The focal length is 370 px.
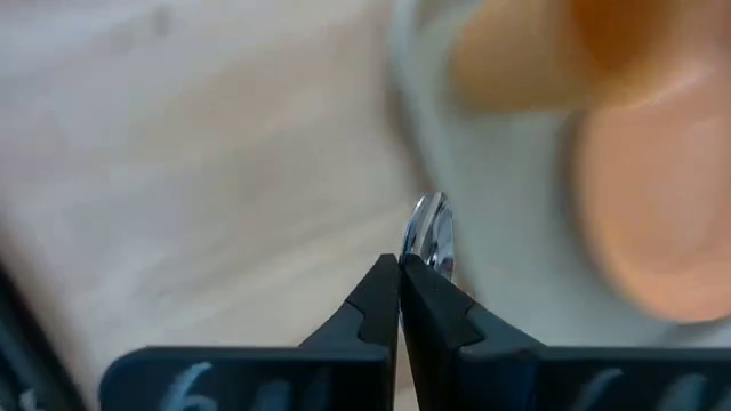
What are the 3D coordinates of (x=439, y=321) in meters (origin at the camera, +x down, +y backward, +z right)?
(0.021, -0.068, 0.013)

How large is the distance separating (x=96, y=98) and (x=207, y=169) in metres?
0.06

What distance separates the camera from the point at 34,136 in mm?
181

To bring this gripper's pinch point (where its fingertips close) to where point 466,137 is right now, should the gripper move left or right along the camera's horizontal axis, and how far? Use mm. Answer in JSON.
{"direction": "right", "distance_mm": 55}

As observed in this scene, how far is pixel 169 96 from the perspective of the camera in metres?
0.20

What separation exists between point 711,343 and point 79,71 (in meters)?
0.50

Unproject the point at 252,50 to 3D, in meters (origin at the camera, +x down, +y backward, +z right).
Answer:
(-0.088, -0.206, -0.064)

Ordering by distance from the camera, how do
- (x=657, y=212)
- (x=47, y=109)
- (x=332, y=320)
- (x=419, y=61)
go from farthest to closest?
1. (x=657, y=212)
2. (x=419, y=61)
3. (x=47, y=109)
4. (x=332, y=320)

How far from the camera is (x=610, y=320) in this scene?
0.29m

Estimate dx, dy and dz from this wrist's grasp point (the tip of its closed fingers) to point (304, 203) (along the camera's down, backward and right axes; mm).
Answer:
(-22, -112, -48)

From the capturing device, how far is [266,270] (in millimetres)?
218

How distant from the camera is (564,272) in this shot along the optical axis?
0.28 metres

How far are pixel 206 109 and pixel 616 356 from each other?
212 mm

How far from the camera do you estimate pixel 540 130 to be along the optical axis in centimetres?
26.2

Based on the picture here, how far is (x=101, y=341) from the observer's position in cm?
19.6

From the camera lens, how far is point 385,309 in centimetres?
7.0

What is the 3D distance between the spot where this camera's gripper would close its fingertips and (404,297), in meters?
0.02

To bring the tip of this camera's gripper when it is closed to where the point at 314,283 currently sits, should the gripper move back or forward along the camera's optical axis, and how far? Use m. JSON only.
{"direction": "forward", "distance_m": 0.117}

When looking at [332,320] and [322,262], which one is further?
[322,262]

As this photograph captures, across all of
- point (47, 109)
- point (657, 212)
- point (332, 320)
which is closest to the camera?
point (332, 320)

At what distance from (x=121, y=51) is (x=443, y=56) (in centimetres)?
18.2

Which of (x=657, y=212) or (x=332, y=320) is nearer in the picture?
(x=332, y=320)

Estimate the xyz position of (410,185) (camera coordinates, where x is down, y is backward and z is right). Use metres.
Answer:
(-0.015, -0.239, 0.027)

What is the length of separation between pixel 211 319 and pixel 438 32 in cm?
22.2

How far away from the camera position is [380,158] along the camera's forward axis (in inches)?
9.12

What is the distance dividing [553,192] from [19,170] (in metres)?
0.32
